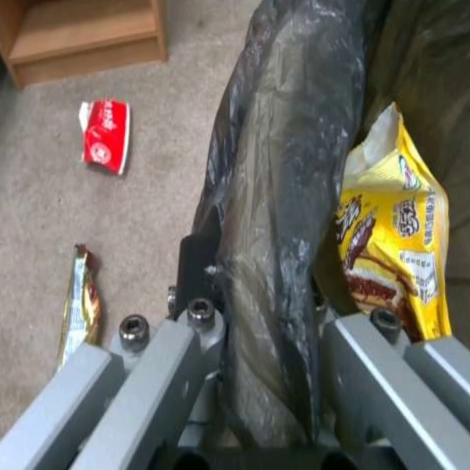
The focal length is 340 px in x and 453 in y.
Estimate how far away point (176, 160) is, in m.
0.707
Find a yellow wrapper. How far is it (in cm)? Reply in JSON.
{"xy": [394, 235], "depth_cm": 22.9}
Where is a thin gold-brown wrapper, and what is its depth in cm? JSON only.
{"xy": [82, 303], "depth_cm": 56.0}
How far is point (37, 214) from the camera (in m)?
0.688
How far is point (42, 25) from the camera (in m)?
0.892
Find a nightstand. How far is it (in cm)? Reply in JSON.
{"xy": [83, 31], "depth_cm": 85.6}
